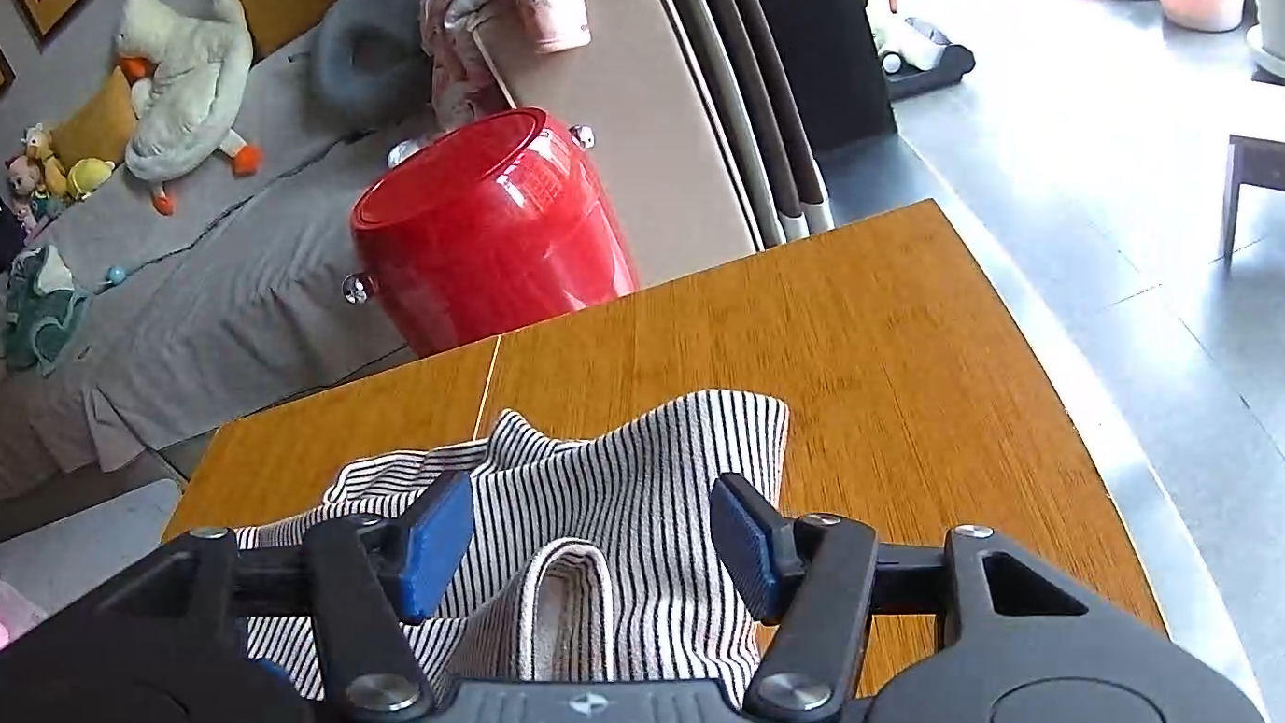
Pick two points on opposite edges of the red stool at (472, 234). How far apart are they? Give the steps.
Real size ~ 26.6 cm
Opposite edges: (347, 278), (603, 189)
Apparent size = sqrt((603 - 347)**2 + (278 - 189)**2) = 271 px
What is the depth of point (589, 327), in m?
0.393
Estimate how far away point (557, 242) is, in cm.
63.8
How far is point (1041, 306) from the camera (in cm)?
91.5
